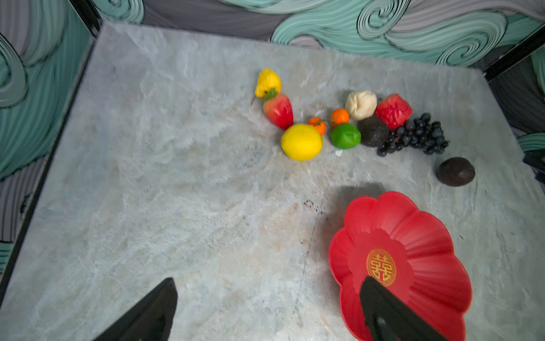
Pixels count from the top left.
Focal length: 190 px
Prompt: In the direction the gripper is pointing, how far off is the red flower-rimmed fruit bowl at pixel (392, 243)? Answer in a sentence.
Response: The forward distance from the fingertips along the tool axis to the red flower-rimmed fruit bowl at pixel (392, 243) is 8.7in.

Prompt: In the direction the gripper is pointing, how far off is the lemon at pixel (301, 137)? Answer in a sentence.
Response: The forward distance from the fingertips along the tool axis to the lemon at pixel (301, 137) is 11.7in.

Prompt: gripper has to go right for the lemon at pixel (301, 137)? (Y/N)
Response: Y.

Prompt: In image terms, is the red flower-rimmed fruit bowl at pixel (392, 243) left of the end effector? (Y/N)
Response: N.

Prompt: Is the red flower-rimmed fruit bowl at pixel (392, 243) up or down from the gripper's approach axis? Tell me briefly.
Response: Go down.

